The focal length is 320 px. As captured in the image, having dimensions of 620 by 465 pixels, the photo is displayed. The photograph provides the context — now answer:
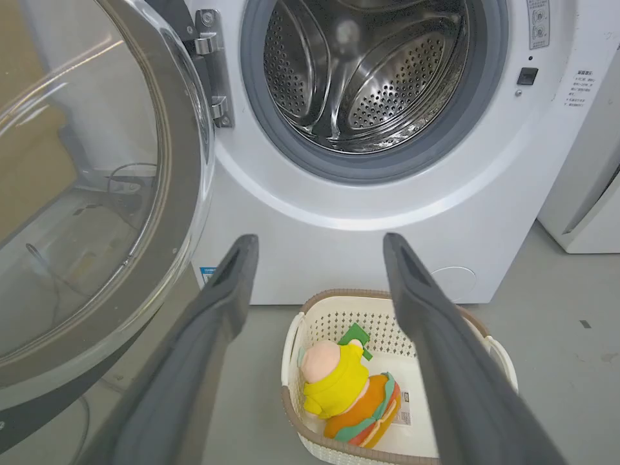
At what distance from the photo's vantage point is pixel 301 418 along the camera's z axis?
44.3cm

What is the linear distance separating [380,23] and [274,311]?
64.3 cm

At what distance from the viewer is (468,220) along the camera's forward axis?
1.687 feet

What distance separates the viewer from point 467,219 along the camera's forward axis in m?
0.513

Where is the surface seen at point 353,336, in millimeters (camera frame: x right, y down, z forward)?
(72, 177, 536)

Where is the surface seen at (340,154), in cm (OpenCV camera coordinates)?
(4.6, -12.6, 50.2)

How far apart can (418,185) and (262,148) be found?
251 mm

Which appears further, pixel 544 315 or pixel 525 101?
pixel 544 315

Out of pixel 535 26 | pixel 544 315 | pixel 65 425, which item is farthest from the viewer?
pixel 544 315

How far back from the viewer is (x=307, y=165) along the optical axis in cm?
48.2

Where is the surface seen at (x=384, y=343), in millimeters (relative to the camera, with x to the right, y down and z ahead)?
(135, 203, 575)

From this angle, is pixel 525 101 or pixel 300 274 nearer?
pixel 525 101

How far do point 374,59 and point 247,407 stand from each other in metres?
0.729

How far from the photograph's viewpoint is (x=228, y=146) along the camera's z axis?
46.5 centimetres

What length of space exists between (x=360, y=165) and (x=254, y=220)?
0.194 metres

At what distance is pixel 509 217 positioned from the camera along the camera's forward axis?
509 mm

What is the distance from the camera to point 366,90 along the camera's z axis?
0.703m

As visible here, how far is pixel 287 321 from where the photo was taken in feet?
2.182

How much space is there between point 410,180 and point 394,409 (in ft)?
1.140

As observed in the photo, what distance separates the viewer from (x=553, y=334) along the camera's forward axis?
2.054ft

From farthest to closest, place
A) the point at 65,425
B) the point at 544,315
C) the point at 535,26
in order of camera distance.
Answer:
the point at 544,315
the point at 65,425
the point at 535,26

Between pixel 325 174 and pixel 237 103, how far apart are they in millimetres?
161
